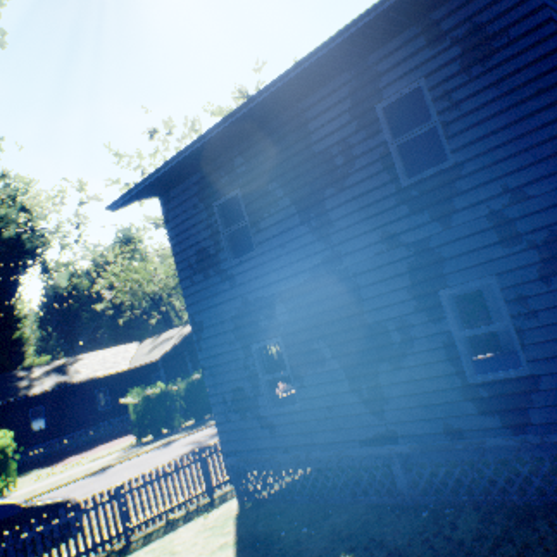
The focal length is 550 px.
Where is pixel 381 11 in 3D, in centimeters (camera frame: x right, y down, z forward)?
(159, -414, 819)

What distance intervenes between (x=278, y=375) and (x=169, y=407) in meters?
22.3

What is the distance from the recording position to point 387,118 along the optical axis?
1013 cm

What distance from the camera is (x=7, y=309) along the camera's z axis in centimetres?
5821

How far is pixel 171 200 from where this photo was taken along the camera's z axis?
47.5 ft

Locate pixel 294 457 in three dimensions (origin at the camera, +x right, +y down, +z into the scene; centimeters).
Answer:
(33, 381, 1232)

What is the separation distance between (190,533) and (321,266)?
666 cm

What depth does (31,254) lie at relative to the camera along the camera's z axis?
172ft

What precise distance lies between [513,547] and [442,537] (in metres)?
1.21

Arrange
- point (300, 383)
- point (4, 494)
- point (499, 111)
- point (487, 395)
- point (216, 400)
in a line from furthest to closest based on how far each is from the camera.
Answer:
point (4, 494), point (216, 400), point (300, 383), point (487, 395), point (499, 111)

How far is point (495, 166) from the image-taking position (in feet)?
28.1

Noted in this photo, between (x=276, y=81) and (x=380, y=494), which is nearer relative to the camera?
(x=276, y=81)

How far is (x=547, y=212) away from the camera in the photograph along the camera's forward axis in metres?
8.15

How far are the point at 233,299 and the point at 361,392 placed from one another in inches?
153

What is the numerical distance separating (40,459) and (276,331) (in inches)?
1315

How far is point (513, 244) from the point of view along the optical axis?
8.56m

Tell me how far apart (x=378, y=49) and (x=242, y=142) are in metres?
3.91

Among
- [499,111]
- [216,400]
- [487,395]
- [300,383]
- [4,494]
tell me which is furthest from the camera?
[4,494]

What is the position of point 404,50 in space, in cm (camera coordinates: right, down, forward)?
(219, -400, 933)

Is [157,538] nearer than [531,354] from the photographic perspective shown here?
No

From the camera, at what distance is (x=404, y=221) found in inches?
386

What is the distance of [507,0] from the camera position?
8.06 m

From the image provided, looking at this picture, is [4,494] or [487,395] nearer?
[487,395]
